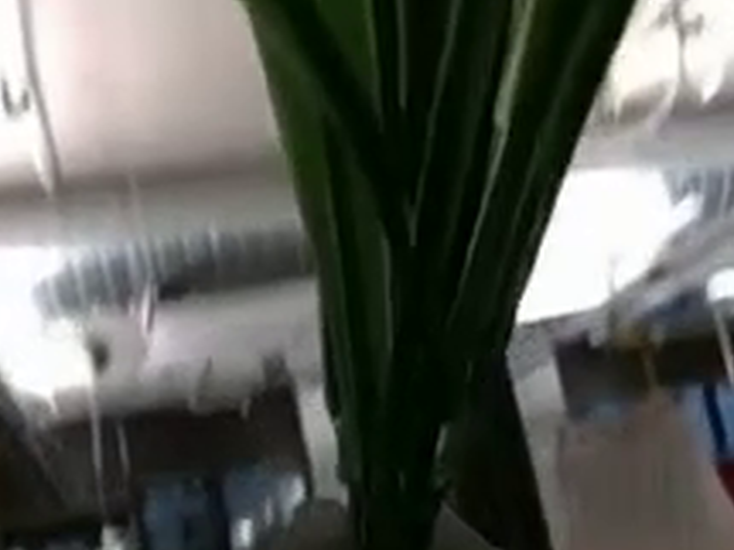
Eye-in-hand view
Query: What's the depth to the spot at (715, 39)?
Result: Roughly 162.5 inches.
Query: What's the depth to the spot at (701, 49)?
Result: Roughly 164.2 inches.
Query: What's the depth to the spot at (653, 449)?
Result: Roughly 148.4 inches.
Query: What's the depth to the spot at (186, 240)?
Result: Roughly 166.2 inches.
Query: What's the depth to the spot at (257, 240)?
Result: Roughly 169.7 inches.
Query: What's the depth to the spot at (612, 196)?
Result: Roughly 178.6 inches.
